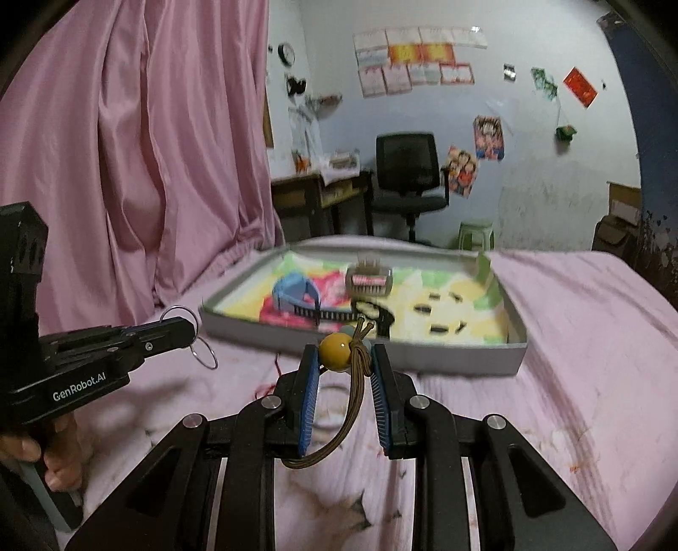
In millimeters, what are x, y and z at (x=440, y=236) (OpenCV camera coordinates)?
(831, -410, 2032)

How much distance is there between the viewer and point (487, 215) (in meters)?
1.833

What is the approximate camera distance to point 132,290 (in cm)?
41.9

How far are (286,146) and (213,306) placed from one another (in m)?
1.518

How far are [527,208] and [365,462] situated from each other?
7.541ft

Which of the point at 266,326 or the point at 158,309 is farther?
the point at 158,309

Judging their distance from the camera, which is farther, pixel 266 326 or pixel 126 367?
pixel 266 326

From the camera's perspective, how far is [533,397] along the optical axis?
0.159 m

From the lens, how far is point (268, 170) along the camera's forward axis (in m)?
1.010

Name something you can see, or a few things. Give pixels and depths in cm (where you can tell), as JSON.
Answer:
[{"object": "rings", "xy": [197, 323]}, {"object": "black office chair", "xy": [409, 178], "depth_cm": 172.6}, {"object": "yellow bead", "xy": [335, 351], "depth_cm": 11.0}]

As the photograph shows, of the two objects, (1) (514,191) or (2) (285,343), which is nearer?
(2) (285,343)

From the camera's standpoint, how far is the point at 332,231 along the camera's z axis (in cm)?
220.7

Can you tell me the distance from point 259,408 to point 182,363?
21.0 centimetres

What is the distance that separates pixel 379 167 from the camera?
5.753ft

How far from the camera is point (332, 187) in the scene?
4.321 ft

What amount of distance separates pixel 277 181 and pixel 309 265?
0.736 m

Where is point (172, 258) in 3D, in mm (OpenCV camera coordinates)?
(-464, -75, 606)

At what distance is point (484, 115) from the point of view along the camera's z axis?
1498 mm
